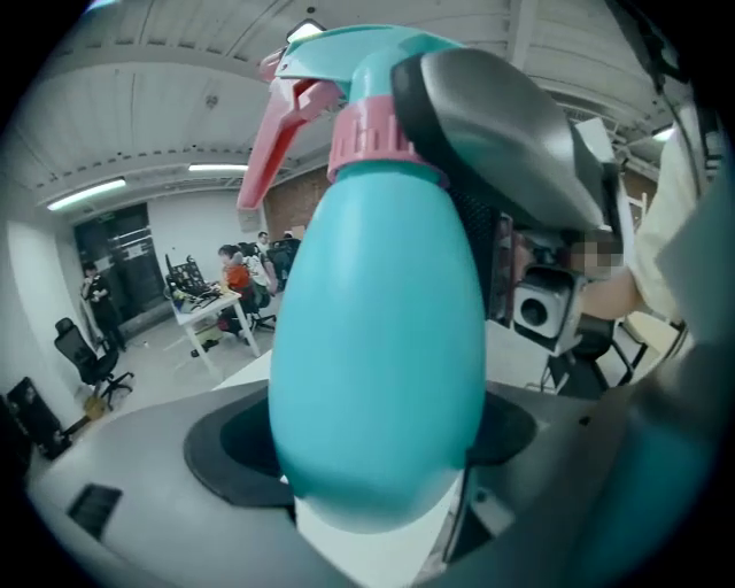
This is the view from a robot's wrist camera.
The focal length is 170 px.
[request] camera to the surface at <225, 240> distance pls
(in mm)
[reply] 3795 mm
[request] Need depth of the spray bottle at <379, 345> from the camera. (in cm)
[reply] 4.6 cm
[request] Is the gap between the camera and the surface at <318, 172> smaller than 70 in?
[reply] no
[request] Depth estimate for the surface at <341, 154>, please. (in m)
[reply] 0.066 m
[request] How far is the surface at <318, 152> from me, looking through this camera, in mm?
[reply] 3072 mm
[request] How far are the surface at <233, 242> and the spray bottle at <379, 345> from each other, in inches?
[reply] 218.4 in
